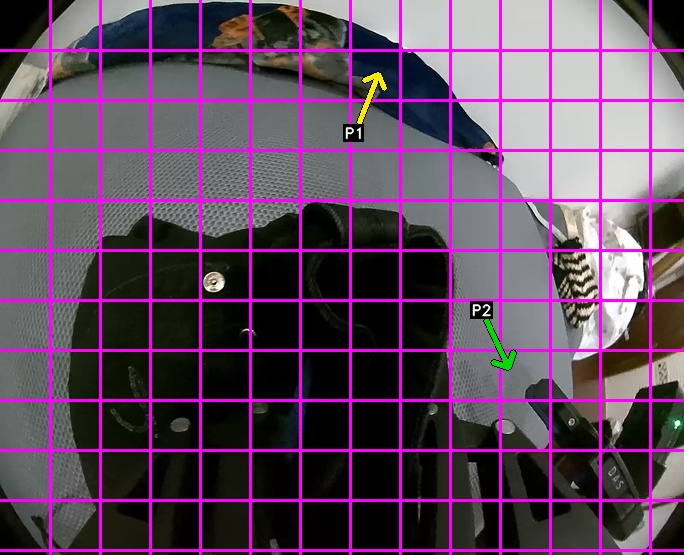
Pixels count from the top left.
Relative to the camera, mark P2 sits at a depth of 29 cm.
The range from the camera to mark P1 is 32 cm.
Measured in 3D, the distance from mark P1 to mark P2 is 48 cm.
